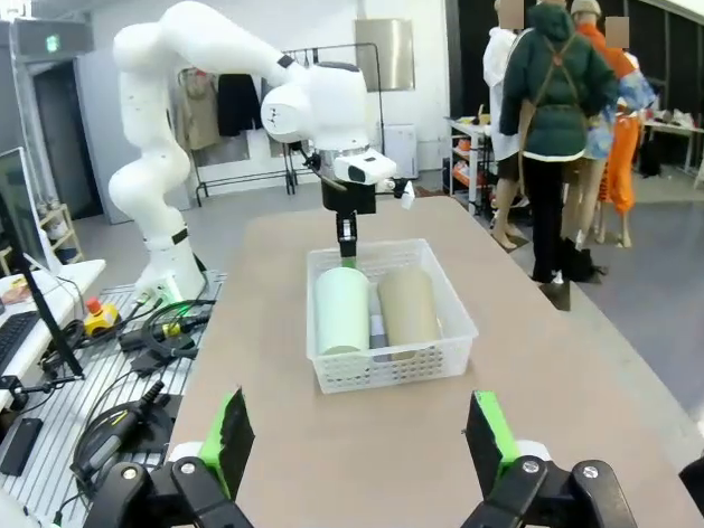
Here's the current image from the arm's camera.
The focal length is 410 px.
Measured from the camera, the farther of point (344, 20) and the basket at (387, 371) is point (344, 20).
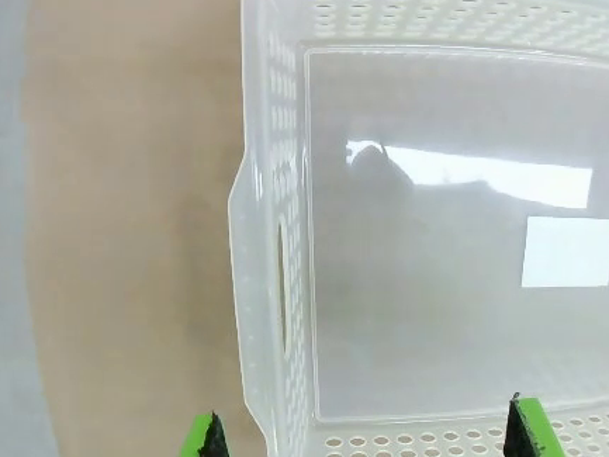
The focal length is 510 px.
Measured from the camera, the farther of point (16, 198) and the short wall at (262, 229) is point (16, 198).
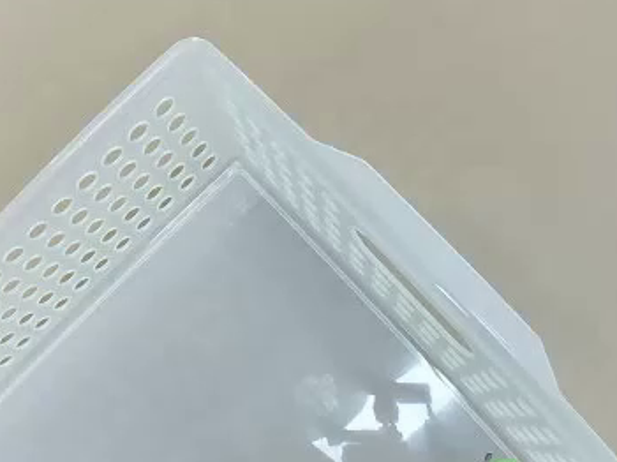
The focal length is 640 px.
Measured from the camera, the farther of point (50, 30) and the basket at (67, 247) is point (50, 30).
